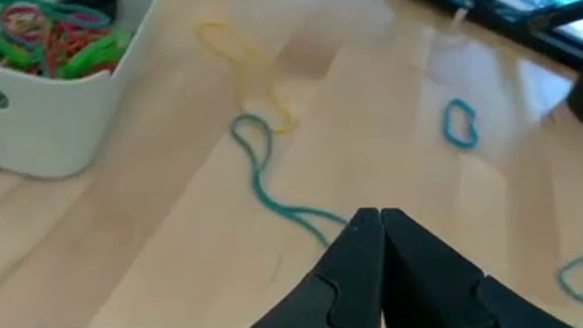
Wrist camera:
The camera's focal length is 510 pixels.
Prompt: what is distance of point (96,202) to the camera
A) 30.3 centimetres
B) 47.7 centimetres
Response: A

Prompt: what is distance of point (499,189) to the camera
A) 239.5 centimetres
B) 135.4 centimetres
C) 76.6 centimetres
D) 43.3 centimetres
Response: D

Prompt: what is distance of point (57,25) to the camera
A) 25.1 centimetres
B) 35.2 centimetres
Response: B

Prompt: what is distance of point (393,122) to the camera
A) 20.9 centimetres
B) 45.3 centimetres
Response: B

Prompt: what is distance of point (163,63) to the camera
A) 21.9 centimetres
B) 76.8 centimetres
C) 143.6 centimetres
D) 41.0 centimetres
Response: D

Prompt: what is distance of point (91,161) to the camera
A) 32.1 centimetres
B) 60.7 centimetres
Response: A

Prompt: Where along the depth axis is point (194,131), counting from the camera?
A) 24.3 centimetres
B) 55.5 centimetres
C) 36.7 centimetres
Response: C

